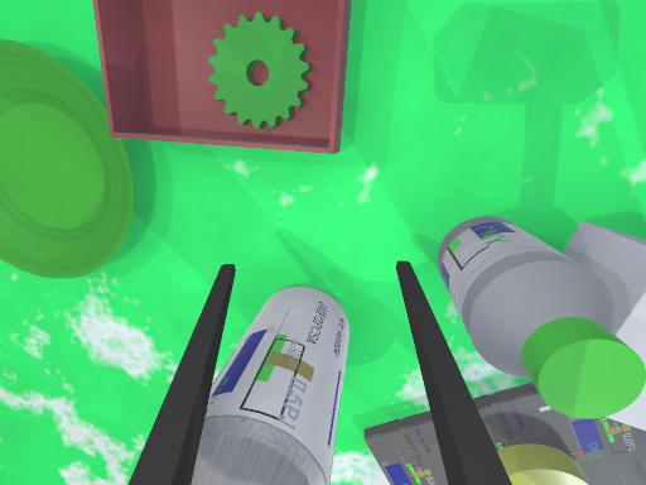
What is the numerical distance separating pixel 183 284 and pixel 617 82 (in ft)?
0.959

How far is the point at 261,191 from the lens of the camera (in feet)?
0.709

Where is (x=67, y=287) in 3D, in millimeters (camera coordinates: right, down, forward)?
(-206, 36, 265)

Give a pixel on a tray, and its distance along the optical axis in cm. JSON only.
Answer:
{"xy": [178, 71], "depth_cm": 19.8}

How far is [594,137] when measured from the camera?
0.179 meters

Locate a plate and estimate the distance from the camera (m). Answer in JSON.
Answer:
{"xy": [57, 169], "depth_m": 0.230}

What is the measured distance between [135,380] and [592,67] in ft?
1.264

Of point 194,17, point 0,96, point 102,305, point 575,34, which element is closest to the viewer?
point 575,34

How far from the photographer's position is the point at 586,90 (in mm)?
173

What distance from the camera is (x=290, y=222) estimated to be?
0.721 feet

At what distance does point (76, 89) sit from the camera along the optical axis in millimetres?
197

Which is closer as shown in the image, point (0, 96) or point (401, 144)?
point (401, 144)

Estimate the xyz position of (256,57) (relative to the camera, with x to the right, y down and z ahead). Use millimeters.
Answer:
(-37, -103, 182)

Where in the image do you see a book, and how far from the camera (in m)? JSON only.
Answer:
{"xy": [511, 426], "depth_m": 0.230}

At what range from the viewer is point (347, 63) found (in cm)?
18.6

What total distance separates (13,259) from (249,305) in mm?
176

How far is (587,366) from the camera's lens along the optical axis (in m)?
0.102

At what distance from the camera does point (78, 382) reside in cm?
29.6

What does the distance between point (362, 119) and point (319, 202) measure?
57 millimetres

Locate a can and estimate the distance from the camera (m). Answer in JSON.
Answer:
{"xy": [278, 397], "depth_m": 0.132}

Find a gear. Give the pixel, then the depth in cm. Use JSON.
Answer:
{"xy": [241, 62], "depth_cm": 18.4}

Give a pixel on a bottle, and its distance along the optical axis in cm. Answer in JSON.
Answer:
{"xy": [539, 317], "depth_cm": 11.6}
